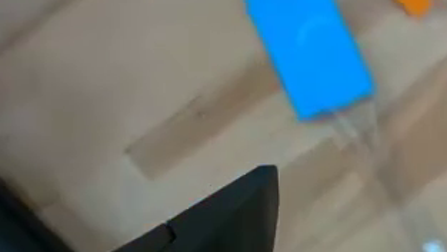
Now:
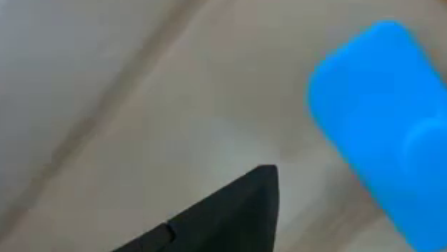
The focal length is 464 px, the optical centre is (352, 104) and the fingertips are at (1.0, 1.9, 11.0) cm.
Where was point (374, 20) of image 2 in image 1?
out of view
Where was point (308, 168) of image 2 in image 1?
[235, 47]
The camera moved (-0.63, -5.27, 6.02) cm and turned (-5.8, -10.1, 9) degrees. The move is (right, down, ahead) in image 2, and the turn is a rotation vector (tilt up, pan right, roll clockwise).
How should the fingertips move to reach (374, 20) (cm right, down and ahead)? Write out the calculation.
Match in image 1: out of view, so can't triangulate
Estimated depth ≈ 10.6 cm
Right of the camera = (x - centre x) × depth / focal length = (374 - 352) × 10.6 / 464 = 0.5 cm
Down from the camera = (y - centre y) × depth / focal length = (20 - 104) × 10.6 / 464 = -1.9 cm
From the fingertips = (right, down, depth) - fingertips = (0.5, -1.9, 10.6) - (1.0, 1.9, 11.0) = (-0.5, -3.8, -0.4) cm
Between the fingers? no
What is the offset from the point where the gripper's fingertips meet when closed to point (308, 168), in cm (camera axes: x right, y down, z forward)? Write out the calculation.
Match in image 1: (235, 47)
Lens distortion: small
Without the rotation = (235, 47) rotated by (5.8, 10.1, -9) degrees = (307, 14)
Shift in y = 14 - 168 = -154 px
Pixels from centre = 14 - 104 = -90 px
Depth = (focal length × move down - pixels from centre × move ahead) / shift = (464 × (-5.27) - (-90) × 6.02) / (-154) = (-2445.28 - (-541.8)) / (-154) = -1903.48 / (-154) = 12.4 cm
Right of the camera = (x - centre x) × depth / focal length = (308 - 352) × 12.4 / 464 = -1.2 cm
Down from the camera = (y - centre y) × depth / focal length = (168 - 104) × 12.4 / 464 = 1.7 cm
From the fingertips = (right, down, depth) - fingertips = (-1.2, 1.7, 12.4) - (1.0, 1.9, 11.0) = (-2.2, -0.2, 1.4) cm
Between the fingers? maybe
